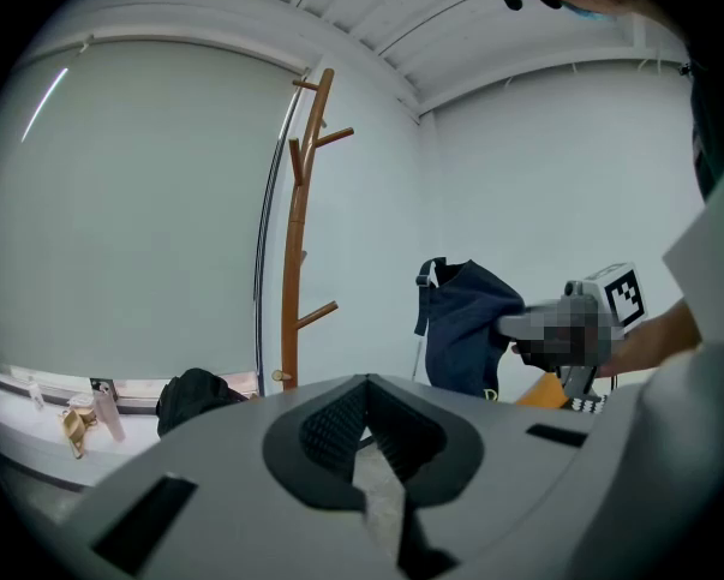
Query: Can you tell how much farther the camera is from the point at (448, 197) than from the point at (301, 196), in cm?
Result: 81.2 cm
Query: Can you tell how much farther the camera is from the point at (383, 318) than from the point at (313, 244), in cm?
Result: 29.6 cm
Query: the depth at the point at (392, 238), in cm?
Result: 104.5 cm
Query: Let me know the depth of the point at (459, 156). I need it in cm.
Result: 105.7 cm
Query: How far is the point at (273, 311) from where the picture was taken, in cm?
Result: 65.2 cm
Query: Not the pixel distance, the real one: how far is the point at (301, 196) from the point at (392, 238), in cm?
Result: 80.6 cm
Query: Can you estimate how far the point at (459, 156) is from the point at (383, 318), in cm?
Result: 129.2 cm
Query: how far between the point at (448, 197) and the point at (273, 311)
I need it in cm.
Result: 128.2 cm
